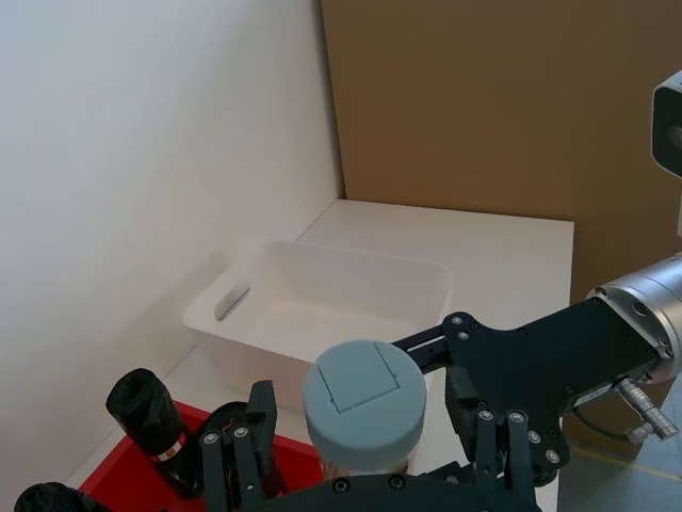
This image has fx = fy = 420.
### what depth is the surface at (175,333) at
Around 58.8 centimeters.

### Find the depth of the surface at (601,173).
That's 69.8 centimeters.

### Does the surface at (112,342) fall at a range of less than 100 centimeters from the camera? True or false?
True

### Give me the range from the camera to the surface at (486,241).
74.9 centimeters.

